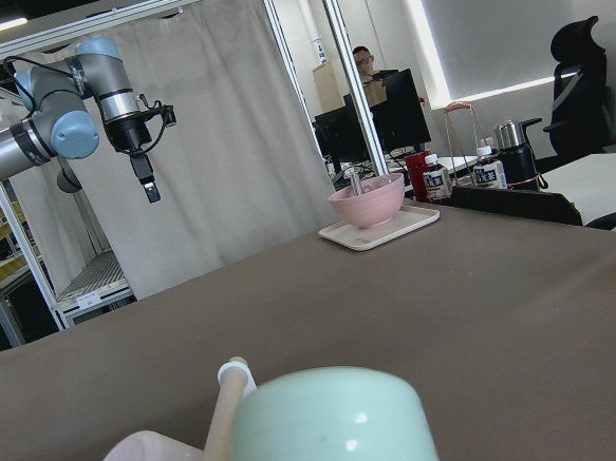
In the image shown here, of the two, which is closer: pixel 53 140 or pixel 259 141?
pixel 53 140

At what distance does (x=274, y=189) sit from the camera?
77.70 inches

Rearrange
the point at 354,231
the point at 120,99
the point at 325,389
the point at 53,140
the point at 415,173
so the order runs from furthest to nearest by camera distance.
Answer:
1. the point at 415,173
2. the point at 354,231
3. the point at 120,99
4. the point at 53,140
5. the point at 325,389

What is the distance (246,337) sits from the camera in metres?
0.818

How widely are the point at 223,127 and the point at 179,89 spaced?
21.6 cm

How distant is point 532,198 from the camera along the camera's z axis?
0.894 metres

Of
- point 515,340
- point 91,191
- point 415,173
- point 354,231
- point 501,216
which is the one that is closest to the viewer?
point 515,340

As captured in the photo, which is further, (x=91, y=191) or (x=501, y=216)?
(x=91, y=191)

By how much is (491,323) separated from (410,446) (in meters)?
0.524

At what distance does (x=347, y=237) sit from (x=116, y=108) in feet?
1.935

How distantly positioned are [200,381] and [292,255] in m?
0.561

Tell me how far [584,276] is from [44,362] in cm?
105.9

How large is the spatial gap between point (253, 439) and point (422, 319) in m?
0.577

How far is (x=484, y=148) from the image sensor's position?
1.116 metres

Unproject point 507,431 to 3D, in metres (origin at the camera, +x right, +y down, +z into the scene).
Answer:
(0.169, 0.171, 0.416)

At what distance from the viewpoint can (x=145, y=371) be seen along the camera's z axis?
819 millimetres

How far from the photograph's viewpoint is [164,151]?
1.858 m

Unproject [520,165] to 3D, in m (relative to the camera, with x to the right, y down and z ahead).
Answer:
(0.481, -0.149, 1.119)

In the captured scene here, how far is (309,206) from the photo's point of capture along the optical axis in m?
2.013

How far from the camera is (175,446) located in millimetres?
259

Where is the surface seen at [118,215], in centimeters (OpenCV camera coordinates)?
(-71.7, -5.6, 183.6)

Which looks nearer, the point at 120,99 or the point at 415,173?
the point at 120,99

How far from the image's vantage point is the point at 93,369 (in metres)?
0.916
